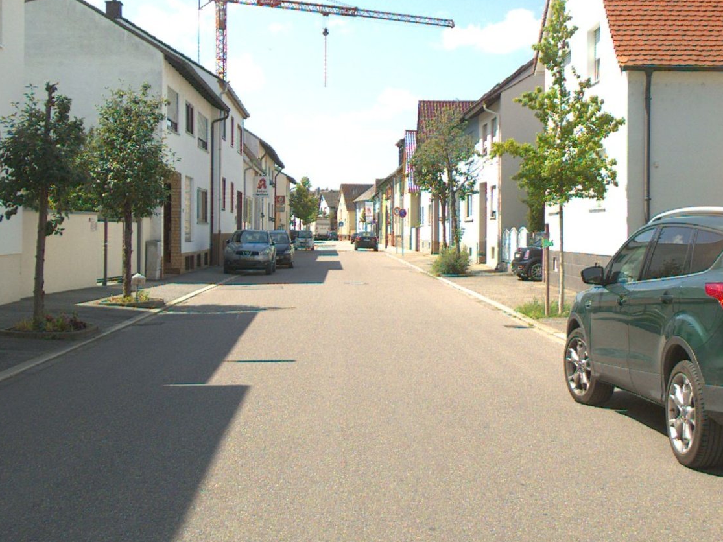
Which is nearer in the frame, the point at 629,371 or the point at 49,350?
the point at 629,371

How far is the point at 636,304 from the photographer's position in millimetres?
8517

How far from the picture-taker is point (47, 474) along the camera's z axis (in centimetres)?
685

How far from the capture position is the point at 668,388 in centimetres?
770

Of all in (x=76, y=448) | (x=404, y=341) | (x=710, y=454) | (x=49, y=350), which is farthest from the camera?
(x=404, y=341)

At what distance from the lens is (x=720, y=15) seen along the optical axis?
22398 millimetres

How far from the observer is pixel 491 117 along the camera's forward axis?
44.4 metres

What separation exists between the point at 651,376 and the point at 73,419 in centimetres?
469

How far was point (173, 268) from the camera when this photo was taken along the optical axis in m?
35.8

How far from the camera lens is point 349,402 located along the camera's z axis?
375 inches

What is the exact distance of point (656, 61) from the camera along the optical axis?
2145cm

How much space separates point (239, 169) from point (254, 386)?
44450 mm

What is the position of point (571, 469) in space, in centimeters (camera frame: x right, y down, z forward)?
(138, 125, 698)

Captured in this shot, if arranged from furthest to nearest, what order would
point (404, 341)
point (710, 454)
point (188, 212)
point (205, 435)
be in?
point (188, 212)
point (404, 341)
point (205, 435)
point (710, 454)

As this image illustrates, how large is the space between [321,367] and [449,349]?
2783 mm

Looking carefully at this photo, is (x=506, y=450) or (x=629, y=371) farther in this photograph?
(x=629, y=371)

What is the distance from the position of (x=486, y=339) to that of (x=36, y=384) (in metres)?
7.20

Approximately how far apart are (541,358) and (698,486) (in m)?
6.87

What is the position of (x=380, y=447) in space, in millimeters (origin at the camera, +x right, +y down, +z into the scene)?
(133, 1204, 7542)

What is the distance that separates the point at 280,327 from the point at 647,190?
8960mm

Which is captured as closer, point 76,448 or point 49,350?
point 76,448

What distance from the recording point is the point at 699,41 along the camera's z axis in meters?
21.9

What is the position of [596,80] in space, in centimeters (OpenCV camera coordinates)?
(567, -438, 2513)
